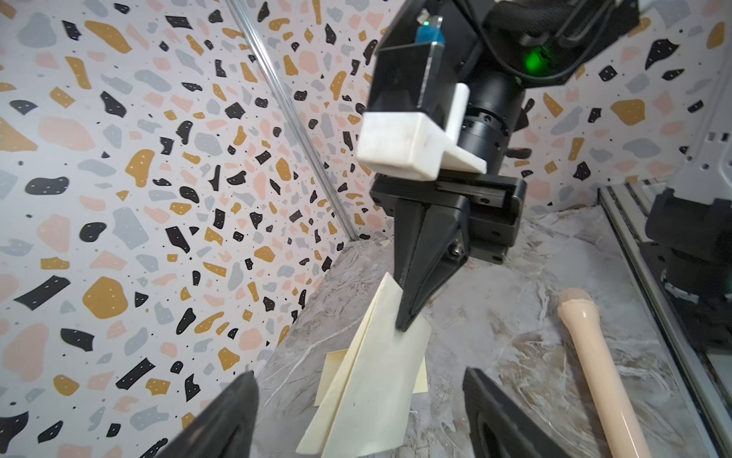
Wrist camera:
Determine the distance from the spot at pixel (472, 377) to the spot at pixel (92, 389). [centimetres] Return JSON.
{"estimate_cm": 60.8}
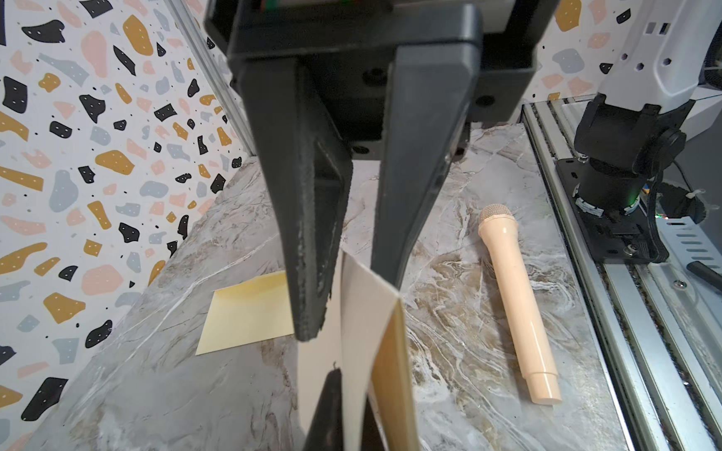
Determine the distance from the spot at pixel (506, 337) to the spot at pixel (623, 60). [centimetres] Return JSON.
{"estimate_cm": 29.8}
